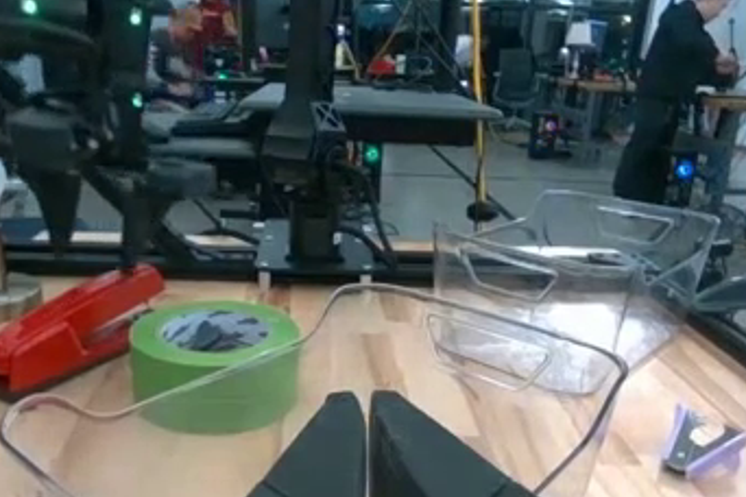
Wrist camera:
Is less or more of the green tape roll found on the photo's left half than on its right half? more
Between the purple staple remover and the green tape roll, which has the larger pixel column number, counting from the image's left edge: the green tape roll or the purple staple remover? the purple staple remover
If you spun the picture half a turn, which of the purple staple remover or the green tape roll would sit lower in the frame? the green tape roll
